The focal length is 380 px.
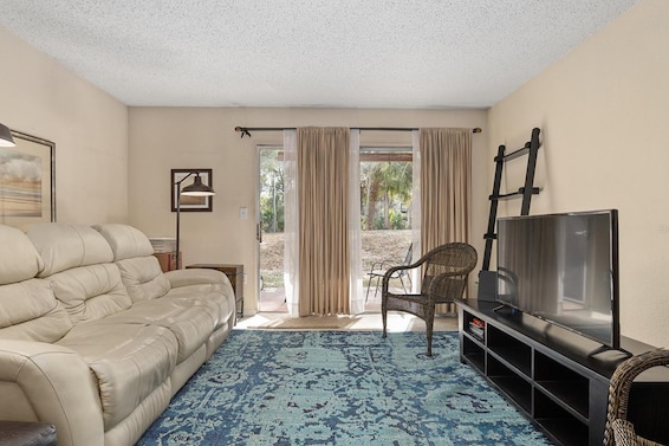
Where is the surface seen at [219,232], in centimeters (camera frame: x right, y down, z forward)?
(-145, 12, 465)

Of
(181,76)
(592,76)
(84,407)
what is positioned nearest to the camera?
(84,407)

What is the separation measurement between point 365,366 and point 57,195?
3.12 metres

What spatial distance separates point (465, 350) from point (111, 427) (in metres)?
2.46

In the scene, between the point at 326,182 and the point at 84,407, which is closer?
the point at 84,407

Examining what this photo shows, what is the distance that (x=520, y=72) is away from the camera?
3.66m

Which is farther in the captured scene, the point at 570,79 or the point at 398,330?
the point at 398,330

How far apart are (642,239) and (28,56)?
15.5ft

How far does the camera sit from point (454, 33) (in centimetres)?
287

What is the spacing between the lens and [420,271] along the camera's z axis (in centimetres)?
459

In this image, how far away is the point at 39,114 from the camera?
10.2ft

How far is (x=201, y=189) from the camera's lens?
3.89 meters

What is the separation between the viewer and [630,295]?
2613 mm

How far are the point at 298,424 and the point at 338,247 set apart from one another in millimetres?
2698

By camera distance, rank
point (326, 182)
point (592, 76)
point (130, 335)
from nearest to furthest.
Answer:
point (130, 335)
point (592, 76)
point (326, 182)

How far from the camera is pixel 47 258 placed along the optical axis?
87.0 inches

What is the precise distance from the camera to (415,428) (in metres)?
1.99

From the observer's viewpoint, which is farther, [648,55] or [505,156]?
[505,156]

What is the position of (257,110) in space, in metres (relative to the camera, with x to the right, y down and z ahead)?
(-0.97, -1.39, 4.65)

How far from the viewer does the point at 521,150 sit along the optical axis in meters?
3.86

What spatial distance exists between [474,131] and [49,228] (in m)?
4.48

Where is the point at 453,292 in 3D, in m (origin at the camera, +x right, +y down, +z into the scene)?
(1.09, 0.64, 3.49)

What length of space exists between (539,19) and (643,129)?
1020mm
